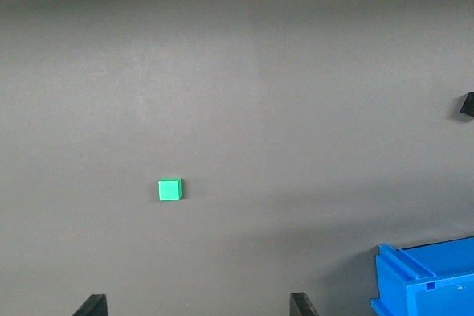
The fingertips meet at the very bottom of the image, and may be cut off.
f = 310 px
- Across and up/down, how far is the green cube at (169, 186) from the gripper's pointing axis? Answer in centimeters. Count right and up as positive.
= -8.0, 4.4
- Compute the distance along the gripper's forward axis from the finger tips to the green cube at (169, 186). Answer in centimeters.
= 40.5
